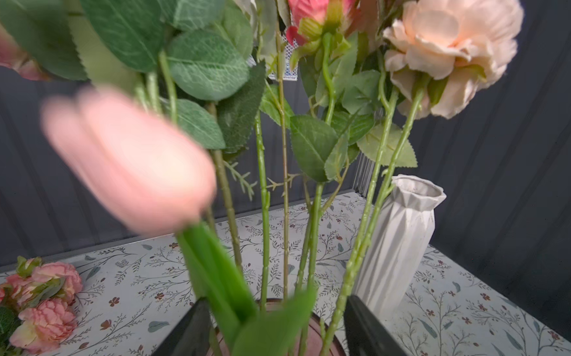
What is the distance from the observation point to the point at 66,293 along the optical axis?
1.107ft

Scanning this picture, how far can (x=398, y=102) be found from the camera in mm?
167

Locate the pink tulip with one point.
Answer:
(126,157)

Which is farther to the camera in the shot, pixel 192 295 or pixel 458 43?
pixel 192 295

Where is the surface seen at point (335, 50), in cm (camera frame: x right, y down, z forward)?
(3.9, -9.4, 17.7)

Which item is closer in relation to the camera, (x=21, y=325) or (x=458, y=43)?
(x=458, y=43)

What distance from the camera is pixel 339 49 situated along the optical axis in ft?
0.573

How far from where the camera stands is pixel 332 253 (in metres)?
0.529

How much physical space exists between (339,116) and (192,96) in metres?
0.109

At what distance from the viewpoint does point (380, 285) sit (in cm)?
36.0

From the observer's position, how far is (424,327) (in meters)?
0.393

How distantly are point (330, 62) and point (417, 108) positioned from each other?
74 millimetres

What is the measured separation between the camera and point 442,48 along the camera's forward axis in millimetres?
127

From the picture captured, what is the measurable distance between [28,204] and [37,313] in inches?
9.27

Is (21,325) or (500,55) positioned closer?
(500,55)

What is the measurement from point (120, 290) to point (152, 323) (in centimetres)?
10.2

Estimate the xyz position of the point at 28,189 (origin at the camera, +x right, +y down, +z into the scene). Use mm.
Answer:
(-501, 21, 402)

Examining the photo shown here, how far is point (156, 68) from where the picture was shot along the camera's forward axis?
0.101 metres
